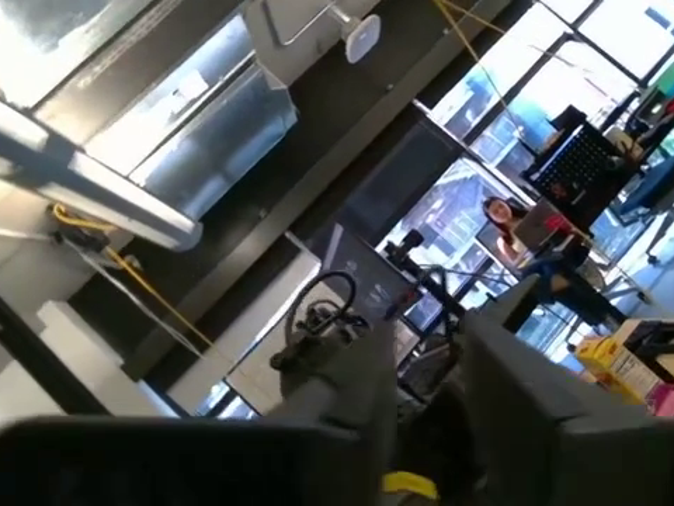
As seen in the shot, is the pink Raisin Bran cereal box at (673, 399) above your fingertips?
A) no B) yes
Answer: A) no
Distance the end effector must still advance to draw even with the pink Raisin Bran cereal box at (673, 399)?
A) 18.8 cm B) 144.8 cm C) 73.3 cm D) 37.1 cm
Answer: A) 18.8 cm
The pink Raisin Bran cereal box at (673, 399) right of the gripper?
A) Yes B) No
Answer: A) Yes
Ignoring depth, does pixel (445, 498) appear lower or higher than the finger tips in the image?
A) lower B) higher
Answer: A) lower
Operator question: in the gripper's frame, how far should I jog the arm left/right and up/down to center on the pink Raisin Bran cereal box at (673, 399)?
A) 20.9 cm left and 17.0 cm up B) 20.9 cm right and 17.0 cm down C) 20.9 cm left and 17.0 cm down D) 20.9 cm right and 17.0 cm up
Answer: B) 20.9 cm right and 17.0 cm down
